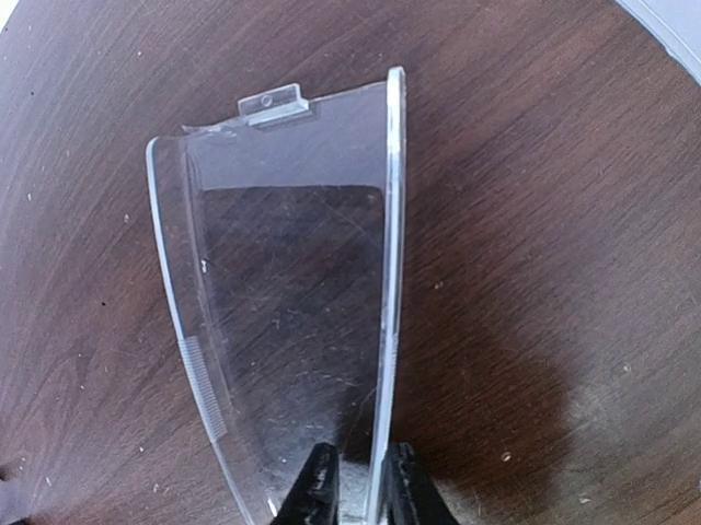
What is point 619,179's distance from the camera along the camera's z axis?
0.249ft

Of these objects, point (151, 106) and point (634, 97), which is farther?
point (151, 106)

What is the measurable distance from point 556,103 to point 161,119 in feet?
0.438

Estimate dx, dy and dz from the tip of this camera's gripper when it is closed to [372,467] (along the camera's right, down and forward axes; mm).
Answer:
(3, 3, 1)

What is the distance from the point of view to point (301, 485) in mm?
69

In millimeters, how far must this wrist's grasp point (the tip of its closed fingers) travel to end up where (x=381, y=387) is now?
22

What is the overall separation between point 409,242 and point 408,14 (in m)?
0.068

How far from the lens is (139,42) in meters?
0.131

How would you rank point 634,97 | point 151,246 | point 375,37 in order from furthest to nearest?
point 151,246 → point 375,37 → point 634,97

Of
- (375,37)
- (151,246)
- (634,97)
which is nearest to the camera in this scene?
(634,97)

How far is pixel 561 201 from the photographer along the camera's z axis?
3.19 inches

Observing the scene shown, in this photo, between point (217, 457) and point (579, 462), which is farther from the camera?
point (217, 457)

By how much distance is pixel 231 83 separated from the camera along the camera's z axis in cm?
11.2

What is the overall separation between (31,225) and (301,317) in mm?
189

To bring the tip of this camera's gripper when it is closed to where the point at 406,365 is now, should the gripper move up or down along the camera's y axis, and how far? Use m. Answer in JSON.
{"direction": "up", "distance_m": 0.027}

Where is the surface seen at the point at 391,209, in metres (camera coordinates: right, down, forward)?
(0.009, -0.013, 0.094)

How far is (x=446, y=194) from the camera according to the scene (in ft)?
0.296

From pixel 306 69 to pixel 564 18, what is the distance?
0.079 m

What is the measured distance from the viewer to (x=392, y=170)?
9.4 centimetres

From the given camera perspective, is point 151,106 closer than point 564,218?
No

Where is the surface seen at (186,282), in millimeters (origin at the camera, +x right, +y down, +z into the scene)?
(-56, 8, 116)

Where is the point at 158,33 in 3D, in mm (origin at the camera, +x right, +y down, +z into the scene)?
(-87, -100, 126)

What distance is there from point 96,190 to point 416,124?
137 millimetres

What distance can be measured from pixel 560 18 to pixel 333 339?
4.43 inches

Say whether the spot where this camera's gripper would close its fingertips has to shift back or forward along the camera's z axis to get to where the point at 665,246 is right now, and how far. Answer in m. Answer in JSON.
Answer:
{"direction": "back", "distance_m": 0.020}

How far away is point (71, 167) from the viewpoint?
144 mm

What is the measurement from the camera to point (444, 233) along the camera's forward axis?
0.297 feet
